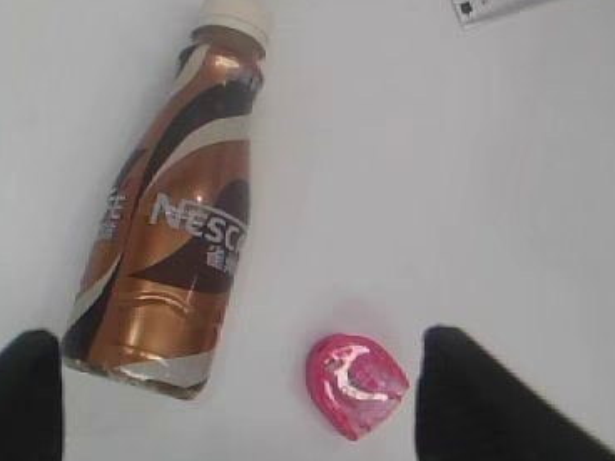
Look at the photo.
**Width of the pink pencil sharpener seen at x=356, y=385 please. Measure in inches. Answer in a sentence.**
The width of the pink pencil sharpener seen at x=356, y=385 is 1.7 inches.

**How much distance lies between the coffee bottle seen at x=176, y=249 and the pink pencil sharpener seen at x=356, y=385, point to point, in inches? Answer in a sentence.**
The real-world distance between the coffee bottle seen at x=176, y=249 and the pink pencil sharpener seen at x=356, y=385 is approximately 4.2 inches.

